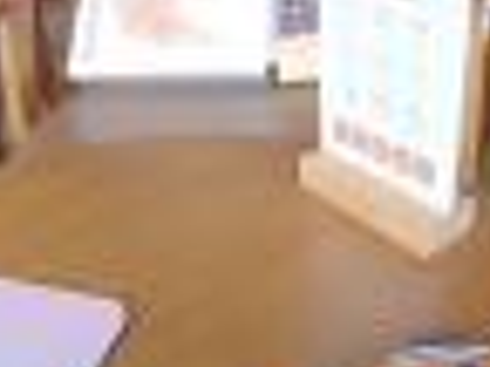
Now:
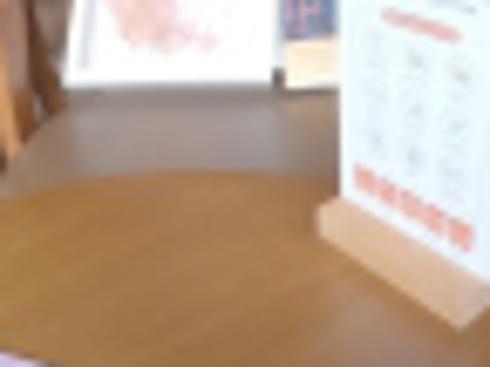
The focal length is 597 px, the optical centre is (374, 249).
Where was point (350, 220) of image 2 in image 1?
[328, 169]
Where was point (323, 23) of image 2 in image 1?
[313, 18]
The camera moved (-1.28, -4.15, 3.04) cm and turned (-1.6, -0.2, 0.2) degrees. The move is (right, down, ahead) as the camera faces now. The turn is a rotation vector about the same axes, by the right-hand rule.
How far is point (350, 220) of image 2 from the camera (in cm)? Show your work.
Same point in image 1: (328, 169)
Lens distortion: small
Corrected for the turn = (328, 169) rotated by (1.6, 0.2, -0.2) degrees = (330, 152)
Disparity in y = 152 - 220 = -68 px
Pixels from centre = 152 - 249 = -97 px
Depth = (focal length × move down - pixels from centre × move ahead) / disparity = (597 × (-4.15) - (-97) × 3.04) / (-68) = (-2477.55 - (-294.88)) / (-68) = -2182.67 / (-68) = 32.1 cm
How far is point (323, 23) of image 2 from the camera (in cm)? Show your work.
Same point in image 1: (313, 18)
Lens distortion: too large to triangulate
Depth by eye ≈ 71.7 cm
